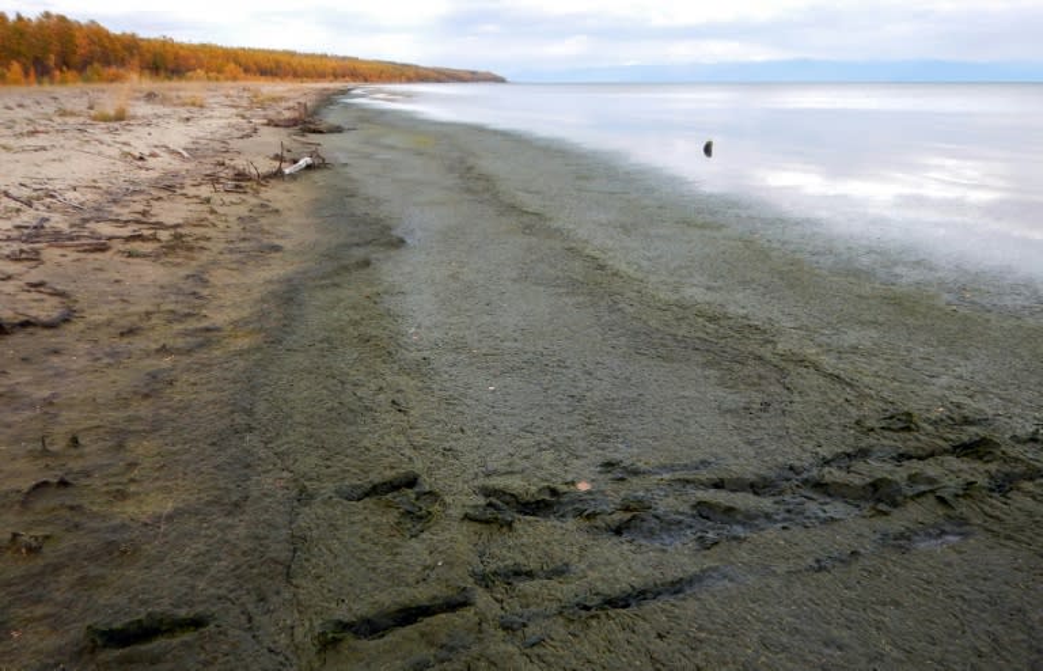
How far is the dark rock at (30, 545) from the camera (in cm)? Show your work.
Opposite edges: (6, 542), (45, 545)
True size ~ 10.6 cm
Size in the image = sqrt((45 - 6)**2 + (545 - 542)**2) = 39 px
Focal length ~ 640 px
Distance = focal length * true size / size in the image = 640 * 10.6 / 39 = 173.9 cm
